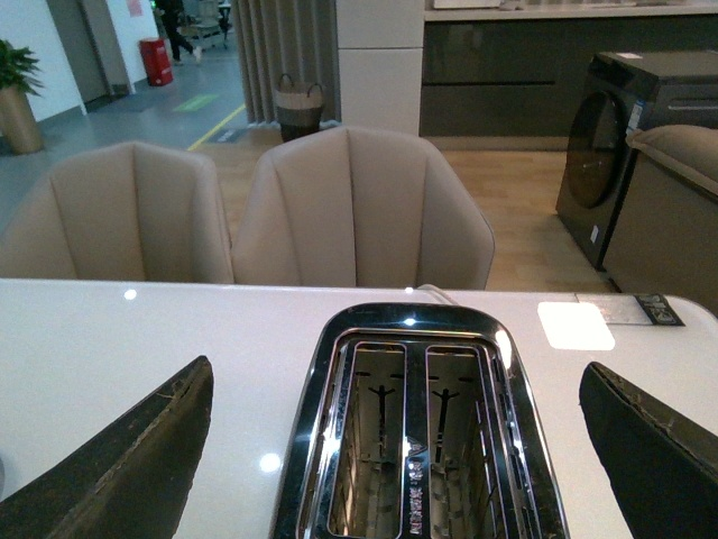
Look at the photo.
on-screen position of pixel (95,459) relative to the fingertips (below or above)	below
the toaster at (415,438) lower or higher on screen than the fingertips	lower
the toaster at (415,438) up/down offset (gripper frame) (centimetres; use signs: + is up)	-15.0
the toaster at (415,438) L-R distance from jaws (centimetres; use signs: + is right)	2.6
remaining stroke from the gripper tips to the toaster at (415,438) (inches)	4.2
